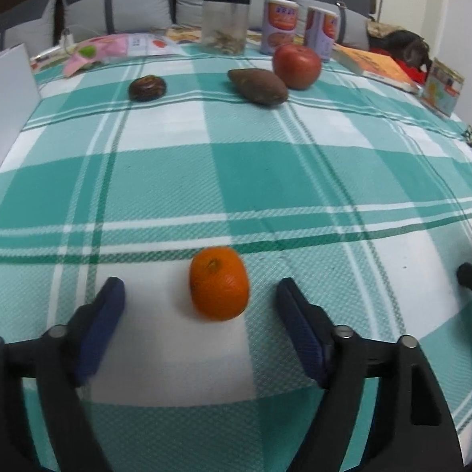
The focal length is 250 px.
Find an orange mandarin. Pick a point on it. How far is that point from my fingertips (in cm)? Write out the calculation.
Where the fingertips would meet: pixel (198, 281), depth ~ 13.1 cm
Orange mandarin: pixel (219, 283), depth ~ 9.3 cm
Forward = object depth - fingertip depth = 9.3 - 13.1 = -3.8 cm
Right of the fingertips ~ 0.8 cm
Down from the fingertips ~ -0.9 cm
Straight-line distance = sqrt(forward**2 + right**2 + down**2) = sqrt((-3.8)**2 + 0.8**2 + (-0.9)**2) = 4.0 cm
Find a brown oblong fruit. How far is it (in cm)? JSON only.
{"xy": [257, 86], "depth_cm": 22.1}
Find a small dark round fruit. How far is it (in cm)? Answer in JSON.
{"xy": [147, 88], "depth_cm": 23.9}
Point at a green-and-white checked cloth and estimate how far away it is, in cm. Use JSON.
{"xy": [242, 176], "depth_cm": 16.9}
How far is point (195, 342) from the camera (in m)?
0.104
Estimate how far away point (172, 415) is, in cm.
8.2
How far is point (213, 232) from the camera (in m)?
0.142
